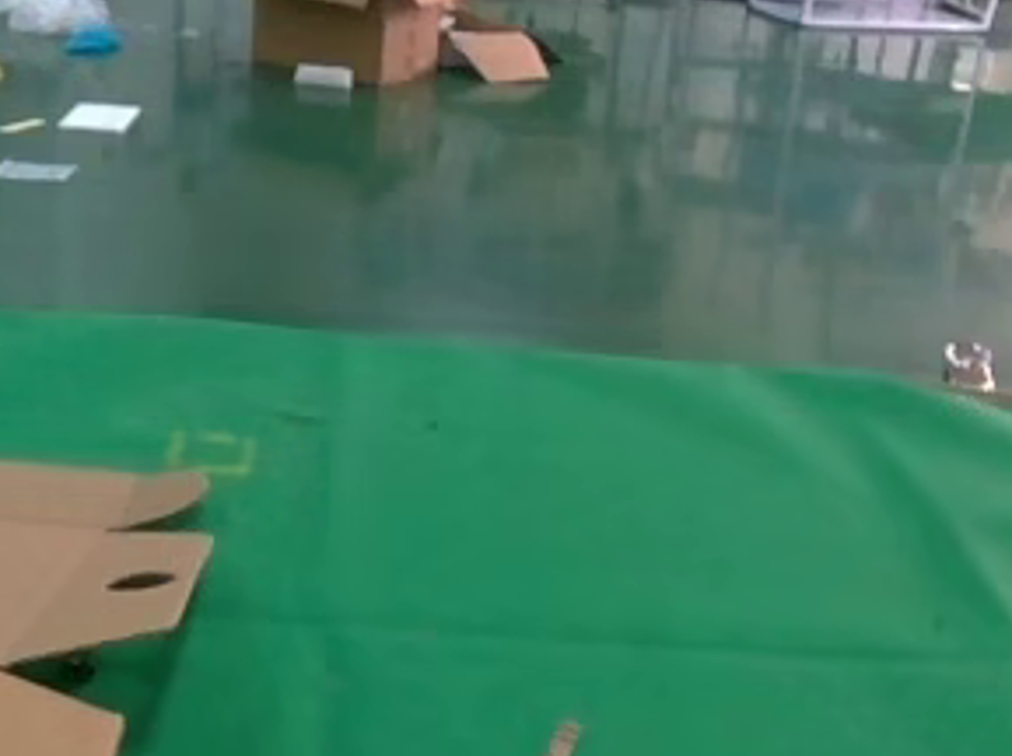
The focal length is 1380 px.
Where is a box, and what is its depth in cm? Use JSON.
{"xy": [362, 12], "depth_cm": 407.1}
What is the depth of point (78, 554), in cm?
51.8
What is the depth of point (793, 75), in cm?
457.3
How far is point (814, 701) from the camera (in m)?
0.502
